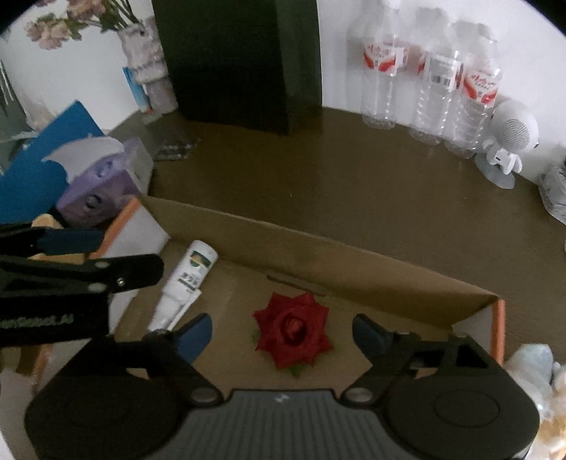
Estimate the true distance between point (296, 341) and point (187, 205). 6 inches.
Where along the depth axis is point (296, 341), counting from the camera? 7 inches.
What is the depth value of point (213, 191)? 13 inches.
